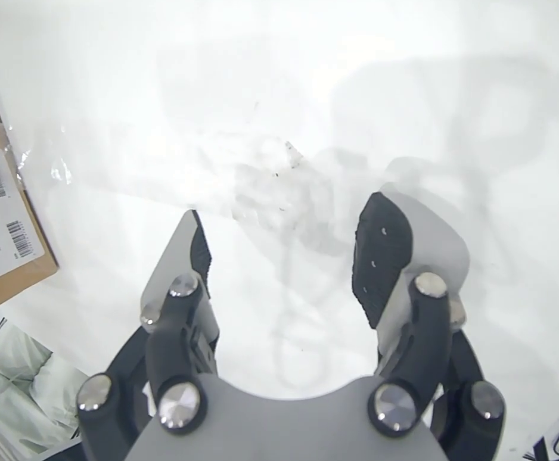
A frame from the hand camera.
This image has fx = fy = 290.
How much extra depth does the point at (478, 320) have over the point at (118, 440)?
Looks like 0.047 m.
How much extra depth does the point at (314, 237) have over the point at (365, 177)?
Looks like 0.025 m.
How much extra depth does the point at (218, 156) have over the point at (503, 178)?
Looks like 0.051 m.
distance from camera to the point at (351, 190)?
Approximately 0.114 m.
need distance the point at (351, 190) to the point at (365, 177)
Roughly 0.008 m in a straight line.
